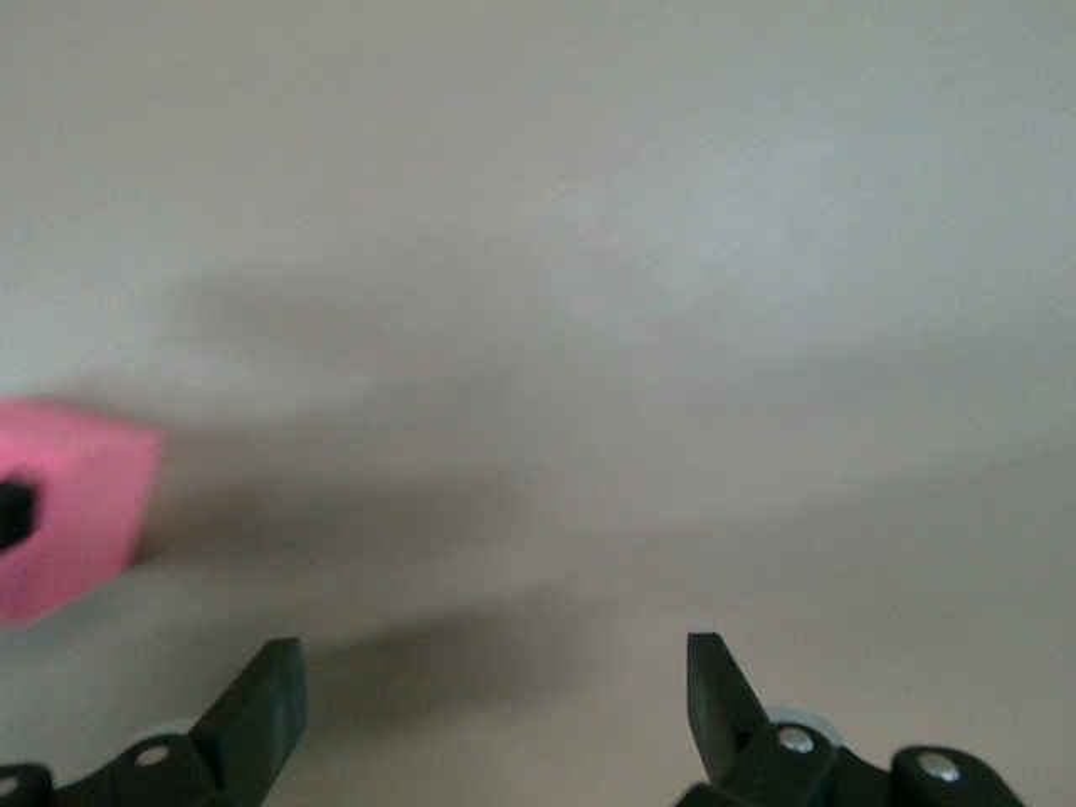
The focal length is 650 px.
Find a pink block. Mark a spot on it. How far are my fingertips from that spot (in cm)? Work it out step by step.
Where the fingertips would meet: pixel (499, 643), depth ~ 16.4 cm
Pink block: pixel (88, 466), depth ~ 23.1 cm
Ahead = object depth - fingertip depth = 23.1 - 16.4 = 6.7 cm
Right of the fingertips ~ -15.2 cm
Down from the fingertips ~ -3.8 cm
Total distance = sqrt(ahead**2 + right**2 + down**2) = sqrt(6.7**2 + (-15.2)**2 + (-3.8)**2) = 17.0 cm
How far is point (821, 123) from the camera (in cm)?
27.6
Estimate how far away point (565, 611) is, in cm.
28.4
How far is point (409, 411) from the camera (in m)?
0.275
